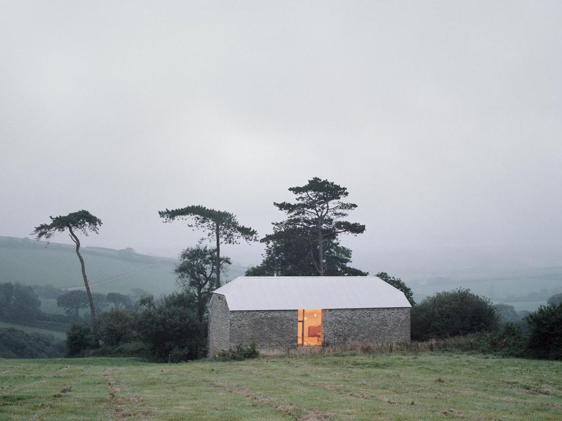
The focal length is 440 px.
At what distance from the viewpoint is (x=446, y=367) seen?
52.2 feet

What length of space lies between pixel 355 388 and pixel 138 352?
24.7 metres

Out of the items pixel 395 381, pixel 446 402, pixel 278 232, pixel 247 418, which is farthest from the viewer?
pixel 278 232

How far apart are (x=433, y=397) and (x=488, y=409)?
4.88ft

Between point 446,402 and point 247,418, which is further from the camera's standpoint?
point 446,402

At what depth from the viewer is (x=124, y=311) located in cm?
3690

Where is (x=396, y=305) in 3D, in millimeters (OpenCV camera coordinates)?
(7862, 6498, 29976)

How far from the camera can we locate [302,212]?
4398 cm

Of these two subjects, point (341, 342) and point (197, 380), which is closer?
point (197, 380)

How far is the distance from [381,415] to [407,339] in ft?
75.9

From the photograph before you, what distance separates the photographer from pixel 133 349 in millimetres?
32625

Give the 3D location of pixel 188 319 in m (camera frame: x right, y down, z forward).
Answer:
(-6.54, 7.77, 30.87)

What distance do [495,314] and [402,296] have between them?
6097 mm

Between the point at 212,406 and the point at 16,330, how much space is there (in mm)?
56430

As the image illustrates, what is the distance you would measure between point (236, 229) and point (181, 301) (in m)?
8.55

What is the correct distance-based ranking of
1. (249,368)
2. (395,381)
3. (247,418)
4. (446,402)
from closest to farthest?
(247,418) < (446,402) < (395,381) < (249,368)

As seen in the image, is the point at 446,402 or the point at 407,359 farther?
the point at 407,359

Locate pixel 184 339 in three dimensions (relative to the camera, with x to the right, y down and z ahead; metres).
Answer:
(-6.87, 9.17, 30.96)

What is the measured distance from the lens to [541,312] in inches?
768

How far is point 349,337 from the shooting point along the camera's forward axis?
2857cm

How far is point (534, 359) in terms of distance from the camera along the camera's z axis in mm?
18899

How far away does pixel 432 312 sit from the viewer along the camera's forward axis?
30676 millimetres

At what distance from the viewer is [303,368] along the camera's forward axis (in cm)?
1675
